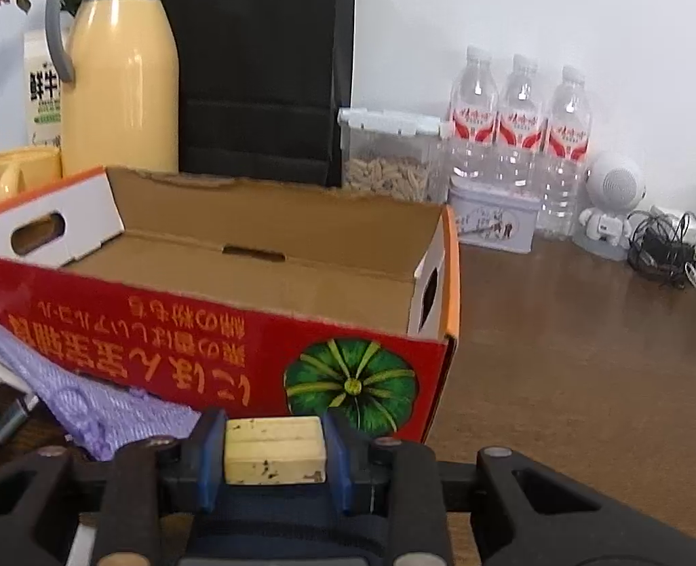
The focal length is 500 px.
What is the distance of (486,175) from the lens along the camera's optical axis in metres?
0.611

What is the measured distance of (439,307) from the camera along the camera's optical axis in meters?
0.256

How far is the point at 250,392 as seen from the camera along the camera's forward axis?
9.02 inches

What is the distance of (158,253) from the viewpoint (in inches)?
17.10

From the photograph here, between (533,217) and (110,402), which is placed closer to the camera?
(110,402)

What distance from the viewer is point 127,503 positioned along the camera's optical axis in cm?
6.8

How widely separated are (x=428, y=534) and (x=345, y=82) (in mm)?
605

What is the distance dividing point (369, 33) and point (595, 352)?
493mm

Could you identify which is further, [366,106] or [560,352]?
[366,106]

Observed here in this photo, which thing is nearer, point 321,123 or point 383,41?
point 321,123

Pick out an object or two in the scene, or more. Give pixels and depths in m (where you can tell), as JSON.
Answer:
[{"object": "red box", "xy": [172, 346], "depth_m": 0.227}, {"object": "small cream-yellow block", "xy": [274, 458], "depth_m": 0.113}, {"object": "purple cloth", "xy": [98, 393]}, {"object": "dark navy pouch", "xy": [274, 522], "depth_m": 0.156}, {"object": "yellow thermos", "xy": [121, 81], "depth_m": 0.458}]

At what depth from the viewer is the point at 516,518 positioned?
0.226ft

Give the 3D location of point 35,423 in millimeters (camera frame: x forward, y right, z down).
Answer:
(214, -157, 72)

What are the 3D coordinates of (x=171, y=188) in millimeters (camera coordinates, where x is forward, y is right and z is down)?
(442, -161, -89)

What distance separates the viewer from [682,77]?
549 mm

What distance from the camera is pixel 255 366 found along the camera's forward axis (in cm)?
22.2

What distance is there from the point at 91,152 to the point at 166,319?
0.355 metres

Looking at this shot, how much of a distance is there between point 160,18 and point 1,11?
53.3 cm
